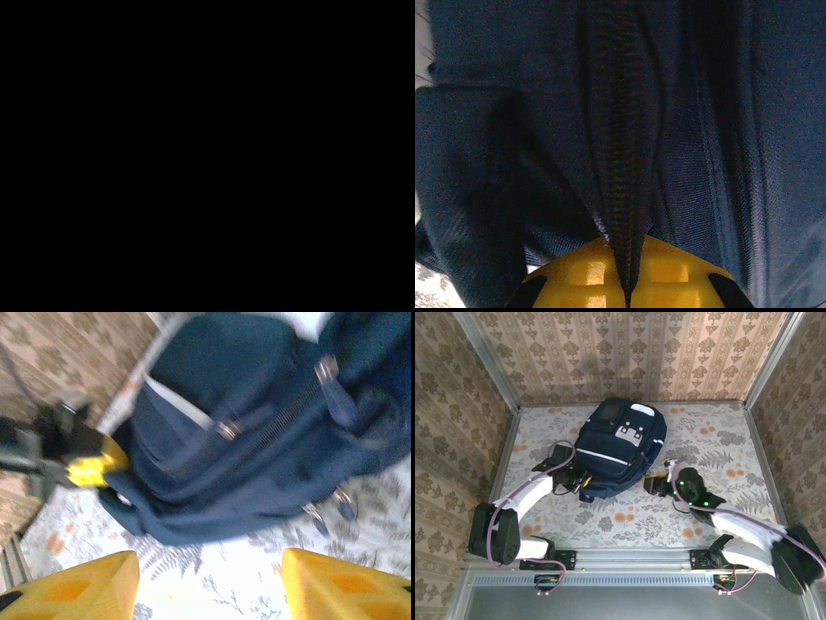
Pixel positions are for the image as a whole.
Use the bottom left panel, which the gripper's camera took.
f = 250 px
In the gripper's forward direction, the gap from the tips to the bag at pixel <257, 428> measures twelve centimetres.
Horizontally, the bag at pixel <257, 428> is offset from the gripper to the right.
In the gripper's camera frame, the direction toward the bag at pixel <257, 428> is up.
